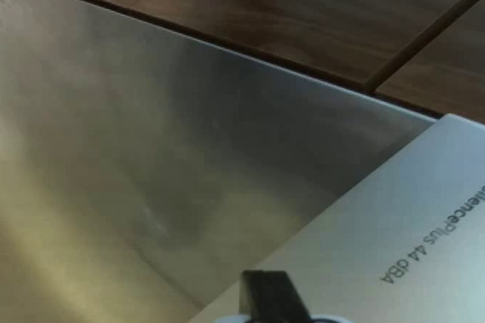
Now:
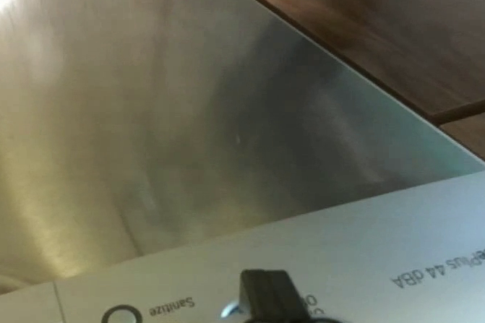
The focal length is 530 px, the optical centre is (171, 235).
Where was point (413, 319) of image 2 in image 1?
[415, 310]
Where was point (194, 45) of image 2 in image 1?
[127, 99]
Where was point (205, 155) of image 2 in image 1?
[177, 211]
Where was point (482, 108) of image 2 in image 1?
[408, 54]
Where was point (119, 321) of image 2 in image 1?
out of view
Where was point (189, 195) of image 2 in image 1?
[177, 258]
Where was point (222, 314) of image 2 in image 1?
out of view
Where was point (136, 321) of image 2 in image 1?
out of view
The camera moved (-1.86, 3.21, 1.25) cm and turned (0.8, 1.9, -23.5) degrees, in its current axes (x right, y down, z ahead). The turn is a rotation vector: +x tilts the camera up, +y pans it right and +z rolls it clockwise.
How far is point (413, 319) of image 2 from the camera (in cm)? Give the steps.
Same point in image 1: (415, 310)
Lens distortion: small
Corrected for the turn = (415, 310) rotated by (-0.8, -1.9, 23.5) degrees = (344, 403)
Shift in y = 403 - 319 = 84 px
Pixels from centre = 403 - 235 = 168 px
Depth = (focal length * move down - pixels from centre * move ahead) / shift = (530 * 3.21 - 168 * 1.25) / 84 = (1701.3 - 210) / 84 = 1491.3 / 84 = 17.8 cm
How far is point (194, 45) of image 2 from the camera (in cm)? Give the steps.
Same point in image 1: (127, 99)
Lens distortion: small
Corrected for the turn = (127, 99) rotated by (-0.8, -1.9, 23.5) degrees = (166, 97)
Shift in y = 97 - 45 = 52 px
Pixels from centre = 97 - 235 = -138 px
Depth = (focal length * move down - pixels from centre * move ahead) / shift = (530 * 3.21 - (-138) * 1.25) / 52 = (1701.3 - (-172.5)) / 52 = 1873.8 / 52 = 36.0 cm
